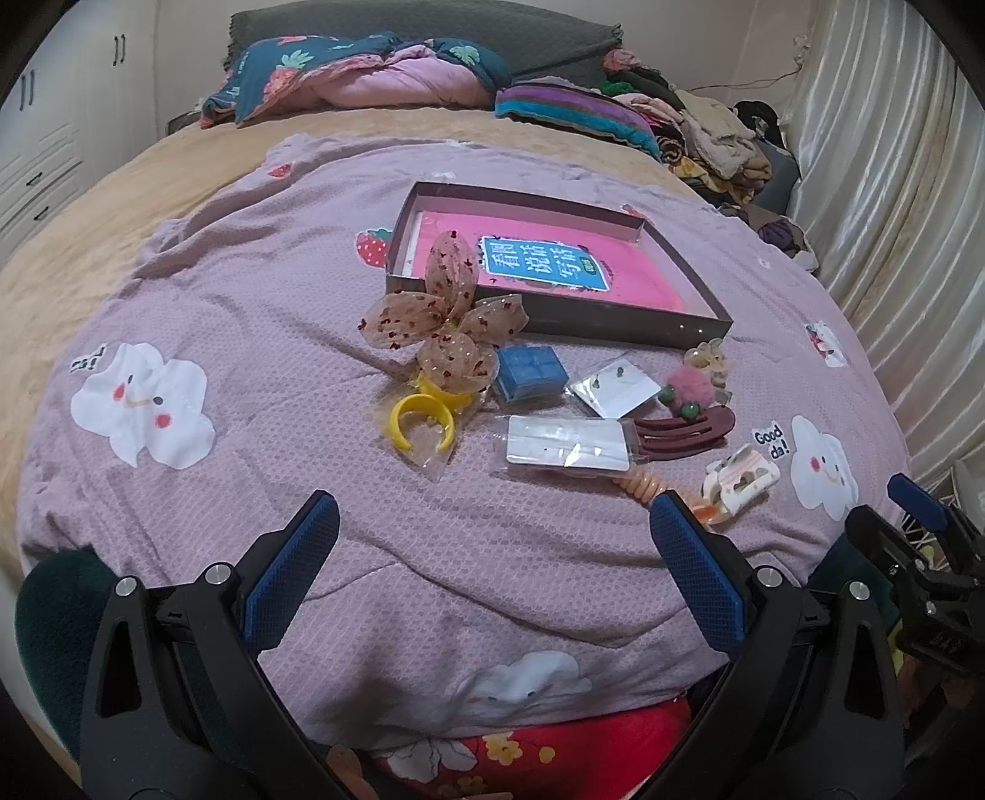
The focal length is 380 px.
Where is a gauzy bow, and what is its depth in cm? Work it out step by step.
Location: (456, 357)
Endpoints: (417, 292), (498, 368)
Size in pixels = √((498 - 417)² + (368 - 292)²) = 111 px
Physical size ≈ 6.7 cm
Distance = focal length × physical size / size in pixels = 380 × 6.7 / 111 = 22.9 cm
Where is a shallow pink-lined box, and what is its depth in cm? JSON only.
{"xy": [593, 273], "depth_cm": 36.8}
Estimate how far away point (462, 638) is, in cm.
16.1
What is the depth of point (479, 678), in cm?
15.9
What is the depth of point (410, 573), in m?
0.168
